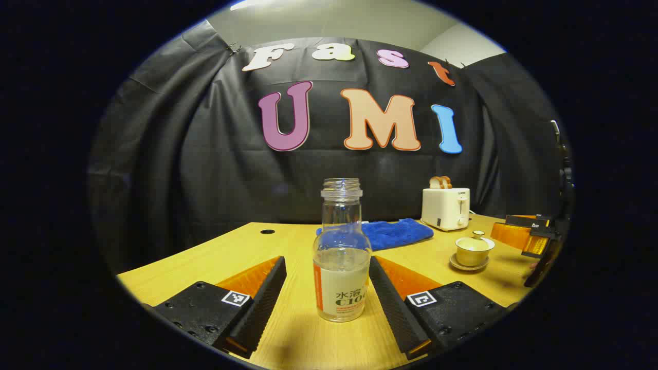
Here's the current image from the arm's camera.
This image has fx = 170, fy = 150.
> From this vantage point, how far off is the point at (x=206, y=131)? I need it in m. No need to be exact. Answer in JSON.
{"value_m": 0.56}
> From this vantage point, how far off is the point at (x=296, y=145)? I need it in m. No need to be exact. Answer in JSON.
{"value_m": 0.59}
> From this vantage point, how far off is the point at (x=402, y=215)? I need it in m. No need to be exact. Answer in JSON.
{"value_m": 0.63}
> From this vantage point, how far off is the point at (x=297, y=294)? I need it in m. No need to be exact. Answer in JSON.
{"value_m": 0.20}
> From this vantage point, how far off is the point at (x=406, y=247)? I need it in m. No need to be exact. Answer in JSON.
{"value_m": 0.35}
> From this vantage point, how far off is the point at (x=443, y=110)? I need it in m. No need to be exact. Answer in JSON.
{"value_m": 0.60}
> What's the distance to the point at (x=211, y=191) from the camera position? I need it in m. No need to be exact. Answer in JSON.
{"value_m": 0.58}
